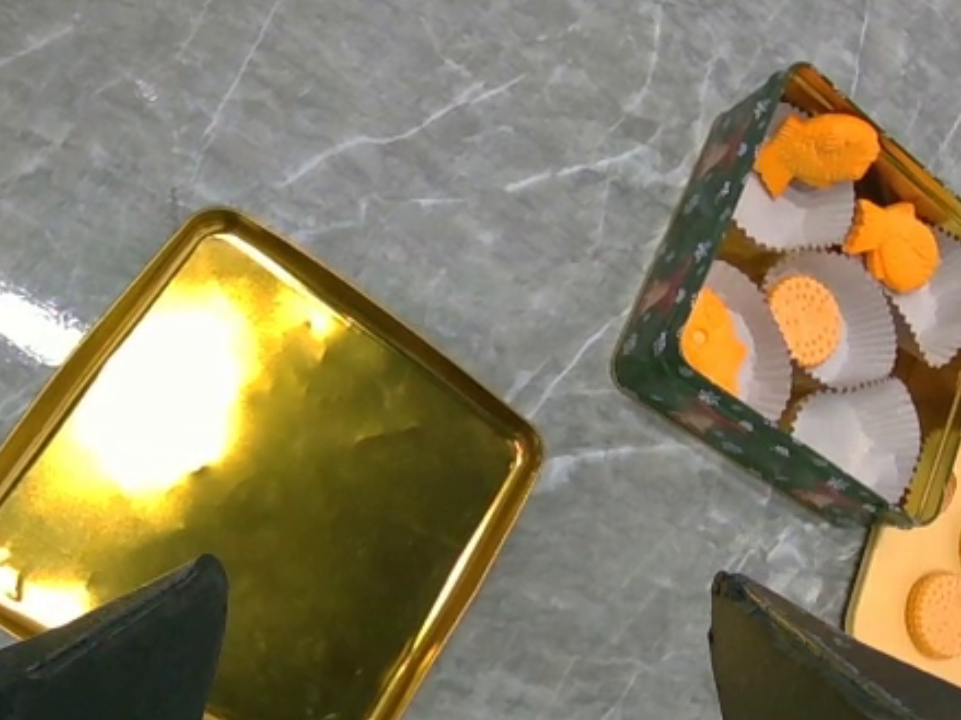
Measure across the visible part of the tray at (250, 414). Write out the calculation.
Actual size: about 18.3 cm
Edges: (53, 380), (457, 622)
Apparent size = sqrt((457 - 53)^2 + (622 - 380)^2) = 471 px
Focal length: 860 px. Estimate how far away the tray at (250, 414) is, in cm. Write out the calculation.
Depth = focal length * actual size / apparent size = 860 * 18.3 / 471 = 33.4 cm
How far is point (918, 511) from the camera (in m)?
0.428
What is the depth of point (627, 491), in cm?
40.8
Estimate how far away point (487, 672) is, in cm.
37.5
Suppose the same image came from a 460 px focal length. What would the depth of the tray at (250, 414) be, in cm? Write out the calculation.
Depth = focal length * actual size / apparent size = 460 * 18.3 / 471 = 17.9 cm
